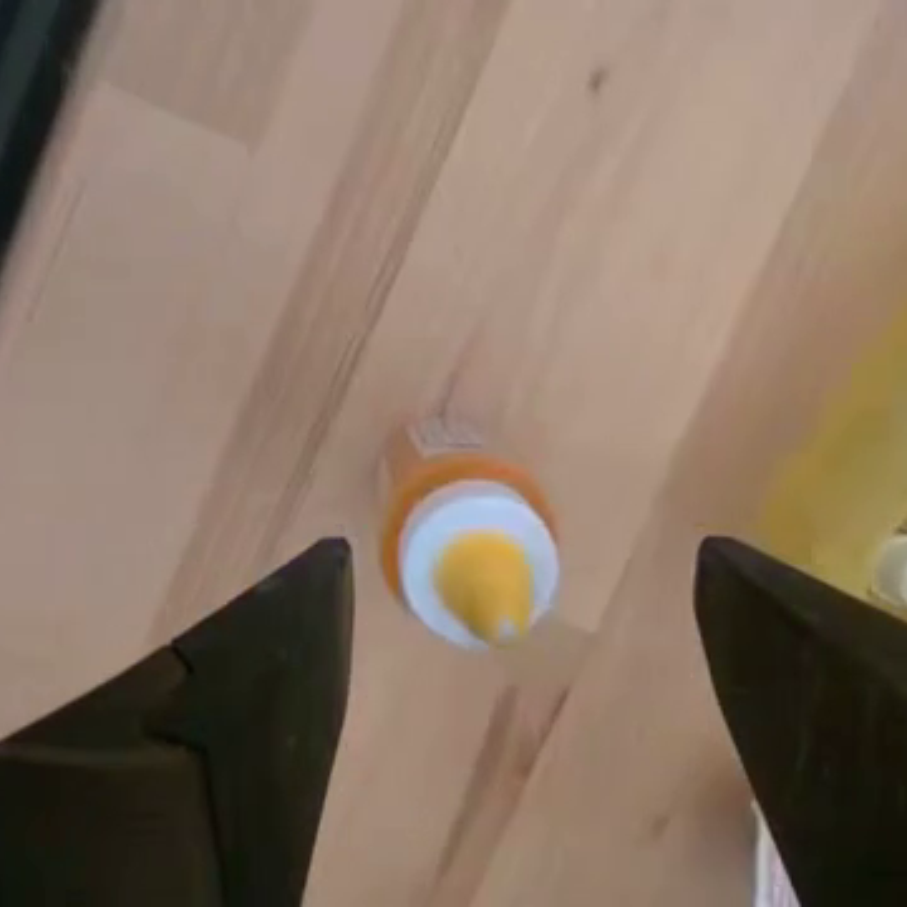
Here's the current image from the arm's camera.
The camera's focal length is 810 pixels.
The yellow-topped bottle at column 469, row 555: still ahead of the fingertips after they advance 2 inches in the direction they face?
=> No
distance left right from fingers to the yellow-topped bottle at column 469, row 555? I need it in inches. Just the number. Use signs: + is right.
=> -0.3
